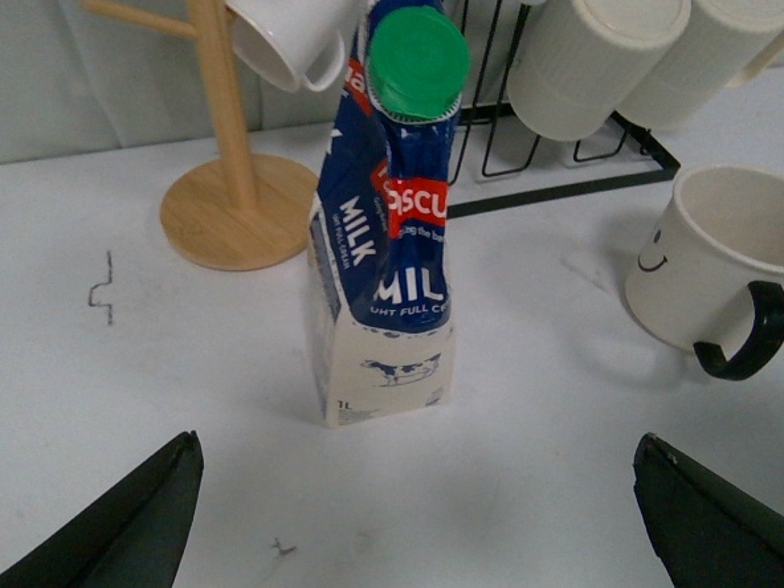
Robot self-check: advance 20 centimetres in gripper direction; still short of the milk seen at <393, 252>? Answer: No.
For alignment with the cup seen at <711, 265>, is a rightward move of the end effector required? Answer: Yes.
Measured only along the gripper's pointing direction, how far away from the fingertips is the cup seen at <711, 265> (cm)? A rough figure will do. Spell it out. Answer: Eighteen centimetres.
